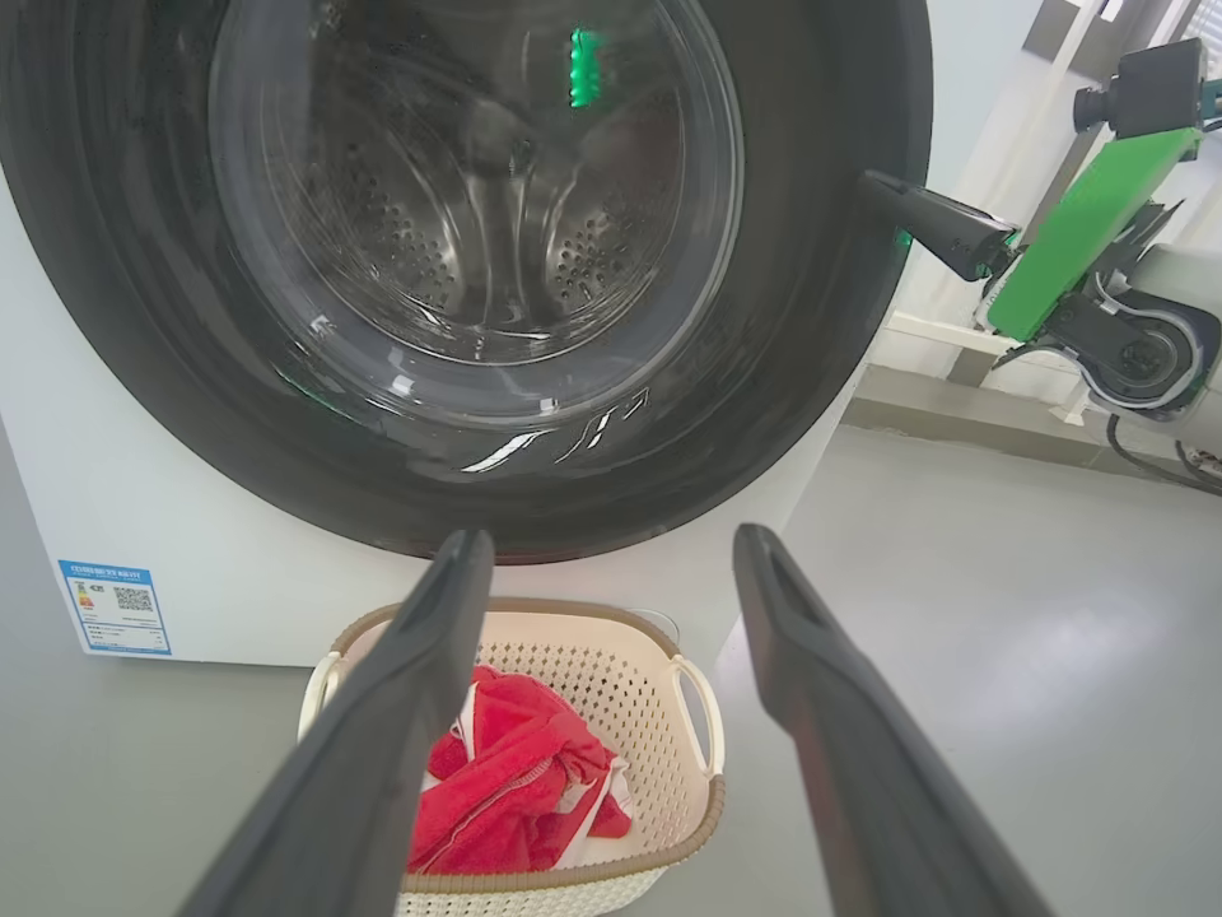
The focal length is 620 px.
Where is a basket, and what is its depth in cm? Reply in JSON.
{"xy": [612, 637], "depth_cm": 55.3}
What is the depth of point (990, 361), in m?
1.63
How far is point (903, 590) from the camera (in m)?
0.90
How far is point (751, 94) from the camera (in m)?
0.33
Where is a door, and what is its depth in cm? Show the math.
Pixel: (815, 317)
Endpoints: (51, 282), (896, 282)
Span in the image = 896 − 51 = 845 px
True span ≈ 47.5 cm
Depth = focal length × true span ÷ span in the image = 620 × 47.5 ÷ 845 = 34.9 cm
